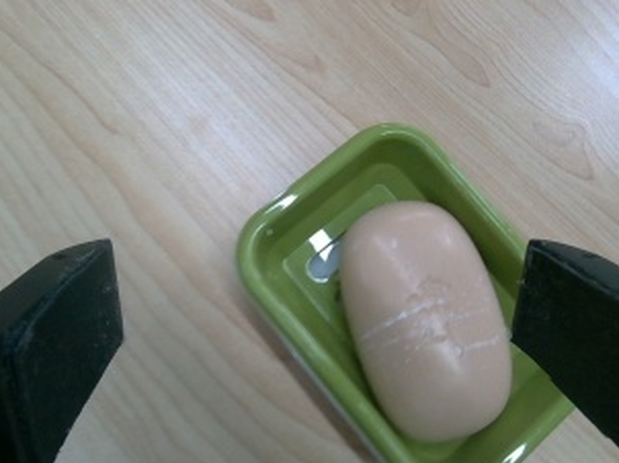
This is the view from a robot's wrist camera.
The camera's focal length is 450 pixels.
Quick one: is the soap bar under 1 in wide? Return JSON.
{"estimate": false}
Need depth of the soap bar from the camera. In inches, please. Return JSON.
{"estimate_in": 6.3}
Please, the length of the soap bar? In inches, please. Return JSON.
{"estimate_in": 3.6}
